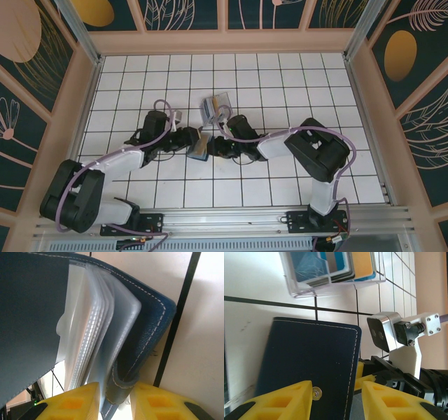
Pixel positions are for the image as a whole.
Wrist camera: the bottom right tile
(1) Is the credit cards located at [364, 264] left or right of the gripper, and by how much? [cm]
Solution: 3.0 centimeters right
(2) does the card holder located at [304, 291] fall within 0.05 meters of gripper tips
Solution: no
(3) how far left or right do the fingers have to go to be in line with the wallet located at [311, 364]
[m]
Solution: 0.020 meters left
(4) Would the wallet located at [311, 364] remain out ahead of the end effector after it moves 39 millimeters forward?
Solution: no
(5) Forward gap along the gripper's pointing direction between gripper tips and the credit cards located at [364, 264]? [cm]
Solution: 10.6 centimeters
